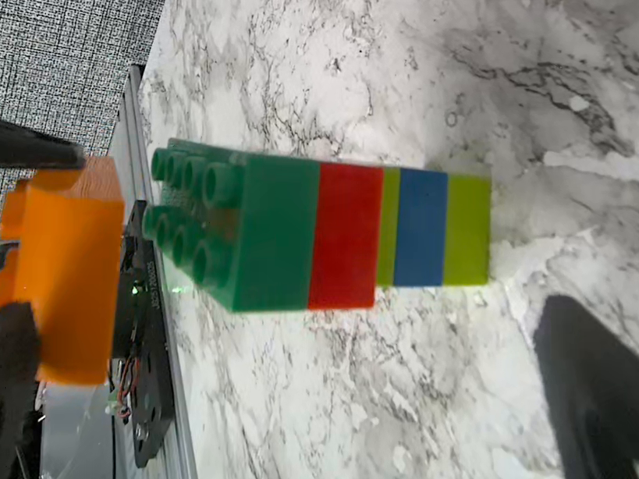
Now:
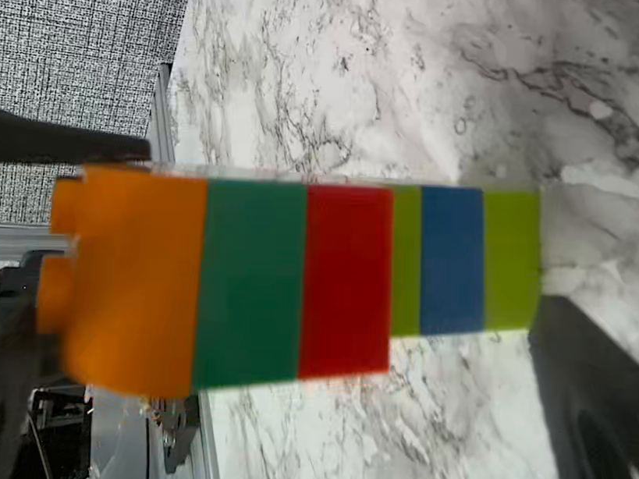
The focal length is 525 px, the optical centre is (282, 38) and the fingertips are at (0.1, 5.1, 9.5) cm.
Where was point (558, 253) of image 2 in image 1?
[540, 225]
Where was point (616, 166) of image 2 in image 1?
[591, 150]
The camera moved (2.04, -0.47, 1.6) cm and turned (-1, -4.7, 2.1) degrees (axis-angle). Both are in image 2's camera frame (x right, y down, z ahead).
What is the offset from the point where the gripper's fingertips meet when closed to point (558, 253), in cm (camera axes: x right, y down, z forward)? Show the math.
Same point in image 1: (540, 225)
Lens distortion: small
Without the rotation = (540, 225) rotated by (1, 4.7, -2.1) degrees = (601, 212)
Parallax in x = 601 - 558 = 43 px
Pixels from centre = 601 - 282 = 319 px
Depth = (focal length * move right - pixels from centre * move ahead) / parallax = (525 * 2.04 - 319 * 1.6) / 43 = (1071 - 510.4) / 43 = 560.6 / 43 = 13.0 cm
Right of the camera: about 6.9 cm
Down from the camera: about 5.0 cm
From the fingertips = (right, down, depth) - fingertips = (6.9, 5.0, 13.0) - (0.1, 5.1, 9.5) = (6.8, -0.1, 3.5) cm
Between the fingers? no
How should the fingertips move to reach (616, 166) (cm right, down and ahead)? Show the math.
Same point in image 1: (591, 150)
Lens distortion: small
Without the rotation = (591, 150) rotated by (1, 4.7, -2.1) degrees = (655, 134)
Parallax in x = 655 - 616 = 39 px
Pixels from centre = 655 - 282 = 373 px
Depth = (focal length * move right - pixels from centre * move ahead) / parallax = (525 * 2.04 - 373 * 1.6) / 39 = (1071 - 596.8) / 39 = 474.2 / 39 = 12.2 cm
Right of the camera: about 7.8 cm
Down from the camera: about 2.8 cm
From the fingertips = (right, down, depth) - fingertips = (7.8, 2.8, 12.2) - (0.1, 5.1, 9.5) = (7.7, -2.3, 2.7) cm
Between the fingers? no
